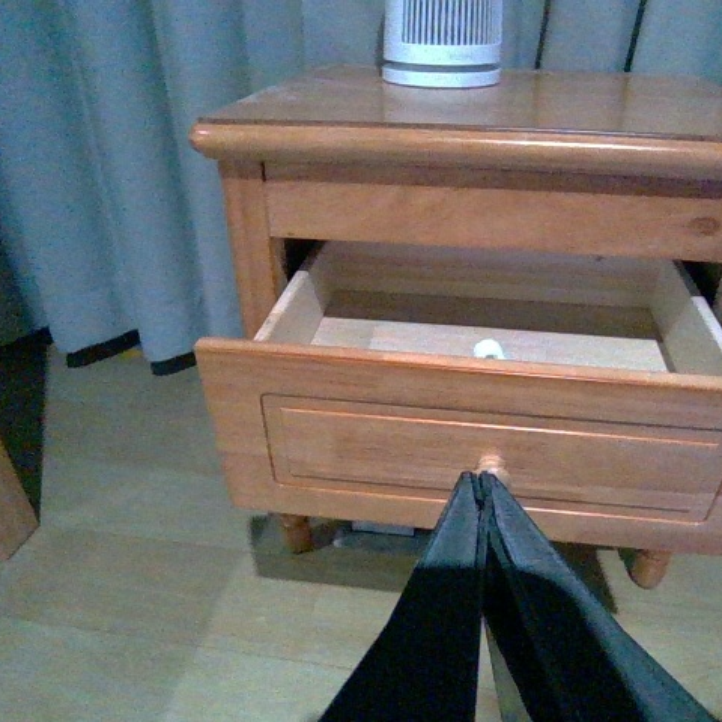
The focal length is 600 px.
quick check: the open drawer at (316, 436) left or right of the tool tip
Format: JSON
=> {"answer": "left"}
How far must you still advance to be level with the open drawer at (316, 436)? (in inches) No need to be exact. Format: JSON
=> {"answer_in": 10}
